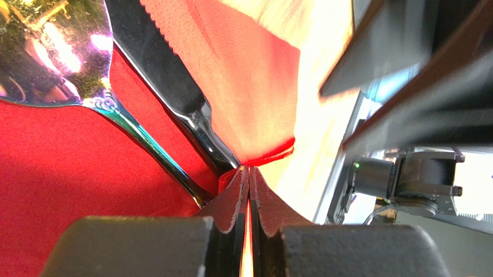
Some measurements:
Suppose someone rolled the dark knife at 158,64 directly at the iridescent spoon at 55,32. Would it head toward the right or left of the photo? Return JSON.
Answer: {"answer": "left"}
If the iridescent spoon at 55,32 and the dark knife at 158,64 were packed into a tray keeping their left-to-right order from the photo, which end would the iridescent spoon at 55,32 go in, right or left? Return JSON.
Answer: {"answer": "left"}
